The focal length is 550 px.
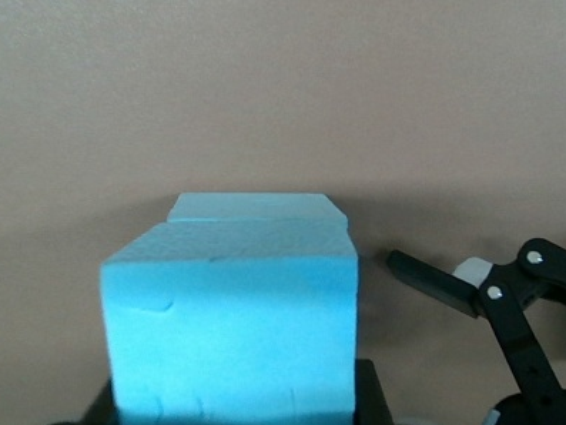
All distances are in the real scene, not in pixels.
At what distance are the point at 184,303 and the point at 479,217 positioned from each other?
0.576ft

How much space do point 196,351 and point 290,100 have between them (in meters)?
0.14

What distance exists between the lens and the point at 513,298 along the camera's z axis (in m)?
0.20

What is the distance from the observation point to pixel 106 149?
23.1 cm

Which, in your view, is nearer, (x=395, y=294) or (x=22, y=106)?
(x=22, y=106)

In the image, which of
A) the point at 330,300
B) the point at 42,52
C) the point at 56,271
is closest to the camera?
the point at 330,300

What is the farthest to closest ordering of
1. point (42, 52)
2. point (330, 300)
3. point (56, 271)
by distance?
point (56, 271), point (42, 52), point (330, 300)

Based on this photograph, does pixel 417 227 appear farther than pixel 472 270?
Yes

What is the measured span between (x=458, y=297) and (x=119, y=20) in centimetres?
17.4

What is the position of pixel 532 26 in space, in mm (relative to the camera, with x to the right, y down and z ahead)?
(110, -82, 237)

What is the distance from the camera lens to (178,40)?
225 mm

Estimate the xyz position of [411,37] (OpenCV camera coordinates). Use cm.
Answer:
(5.5, -7.5, 23.3)

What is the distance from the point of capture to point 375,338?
10.30 inches

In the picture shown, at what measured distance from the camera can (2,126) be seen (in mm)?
225

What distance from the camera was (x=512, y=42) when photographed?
23.8cm

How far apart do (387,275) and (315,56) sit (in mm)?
104

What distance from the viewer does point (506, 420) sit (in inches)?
7.00

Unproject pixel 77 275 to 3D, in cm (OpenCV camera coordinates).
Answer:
(-8.9, 2.7, 24.2)

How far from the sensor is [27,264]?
238 mm

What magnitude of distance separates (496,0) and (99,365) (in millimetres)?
238

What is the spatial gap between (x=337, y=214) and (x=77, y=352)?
13.2 cm

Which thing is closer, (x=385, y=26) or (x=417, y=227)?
(x=385, y=26)

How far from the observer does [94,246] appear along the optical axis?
240 mm
